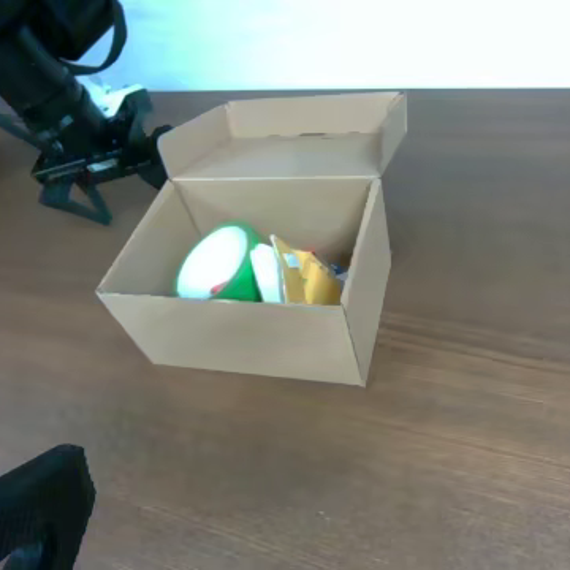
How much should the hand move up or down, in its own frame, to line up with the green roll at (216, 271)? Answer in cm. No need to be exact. Down 9 centimetres.
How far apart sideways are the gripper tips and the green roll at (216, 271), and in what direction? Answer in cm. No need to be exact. Left 10 centimetres.
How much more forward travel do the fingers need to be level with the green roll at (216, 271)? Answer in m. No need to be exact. 0.30 metres.
